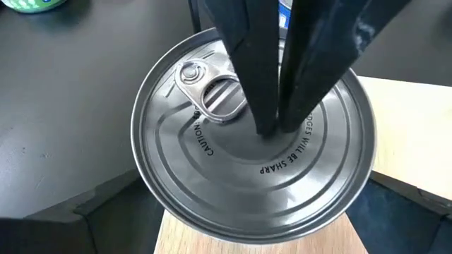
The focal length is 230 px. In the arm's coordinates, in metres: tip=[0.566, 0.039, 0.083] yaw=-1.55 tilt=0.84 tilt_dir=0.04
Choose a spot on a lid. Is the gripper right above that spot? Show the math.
Lid: pixel (283, 152)
Where the gripper would land: (249, 169)
Offset right in the image ≈ 0.011 m
Offset up in the image ≈ -0.002 m
Image right, in the arm's axes = (cos(yaw), sin(yaw)) = (cos(-1.55), sin(-1.55)) = (0.021, -1.000)
Image up, in the arm's axes = (-sin(yaw), cos(yaw)) = (1.000, 0.021)
Move = offset right × image right + offset up × image up = 0.011 × (0.021, -1.000) + (-0.002) × (1.000, 0.021) = (-0.002, -0.011) m
Target = tip + move = (0.566, 0.039) + (-0.002, -0.011) = (0.564, 0.028) m
Distance to move = √((-0.002)² + (-0.011)²) = 0.011 m
Lined up (within 0.02 m)? 0.011 < 0.02, so yes
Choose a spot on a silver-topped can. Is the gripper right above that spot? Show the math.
Silver-topped can: pixel (211, 176)
Where the gripper would land: (249, 169)
Offset right in the image ≈ -0.015 m
Offset up in the image ≈ -0.011 m
Image right, in the arm's axes = (cos(yaw), sin(yaw)) = (cos(-1.55), sin(-1.55)) = (0.021, -1.000)
Image up, in the arm's axes = (-sin(yaw), cos(yaw)) = (1.000, 0.021)
Move = offset right × image right + offset up × image up = -0.015 × (0.021, -1.000) + (-0.011) × (1.000, 0.021) = (-0.011, 0.015) m
Target = tip + move = (0.566, 0.039) + (-0.011, 0.015) = (0.555, 0.054) m
Distance to move = √((-0.011)² + 0.015²) = 0.019 m
Lined up (within 0.02 m)? 0.019 < 0.02, so yes
